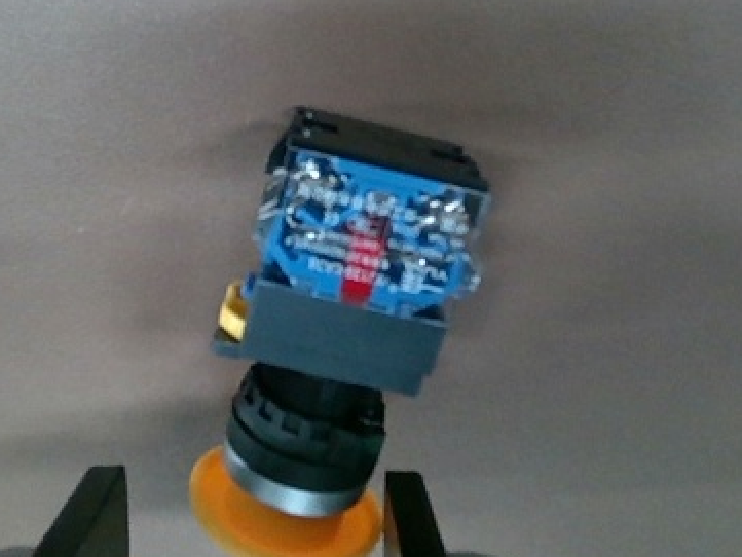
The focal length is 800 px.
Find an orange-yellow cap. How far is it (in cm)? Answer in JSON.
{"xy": [276, 543], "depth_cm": 14.7}
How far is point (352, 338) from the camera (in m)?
0.130
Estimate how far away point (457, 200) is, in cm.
12.6
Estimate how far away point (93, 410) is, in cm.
17.3
